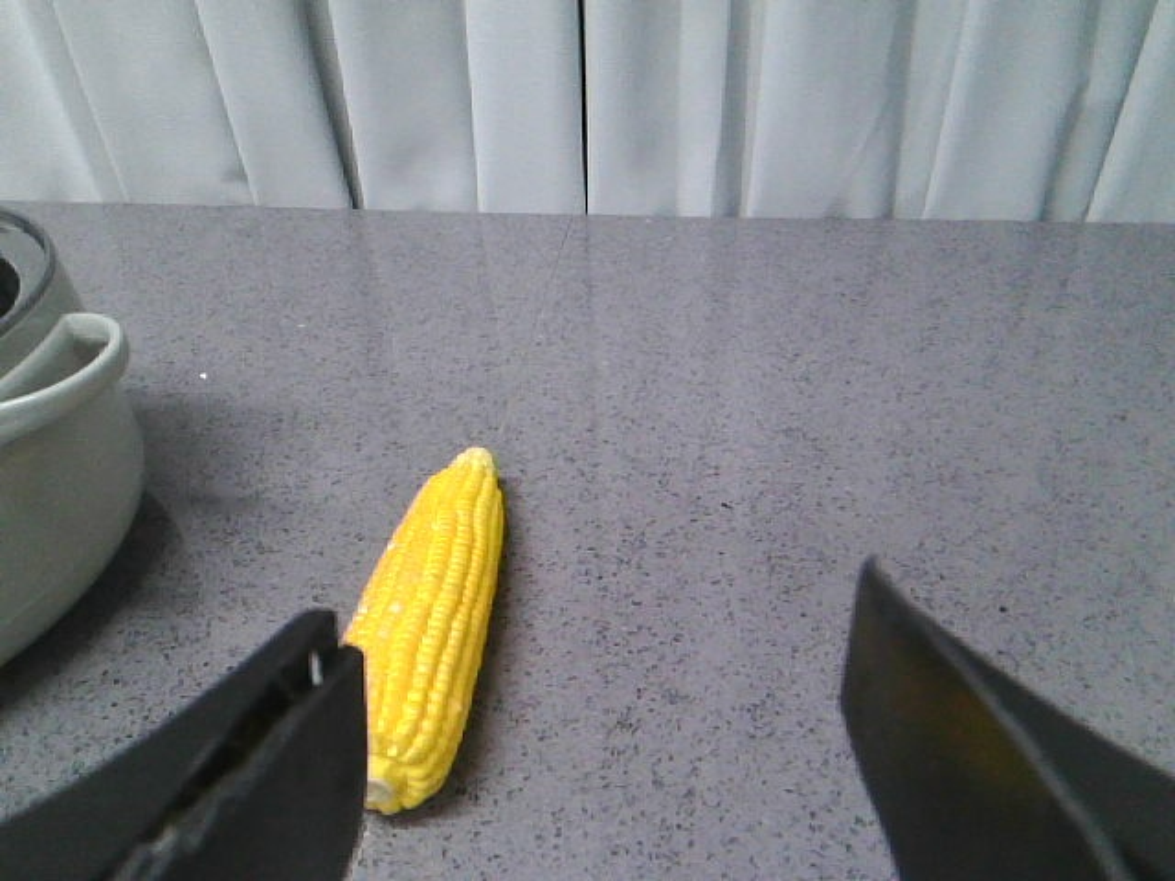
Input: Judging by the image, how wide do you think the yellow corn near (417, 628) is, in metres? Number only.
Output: 0.048
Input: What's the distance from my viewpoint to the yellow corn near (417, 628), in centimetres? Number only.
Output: 32.1
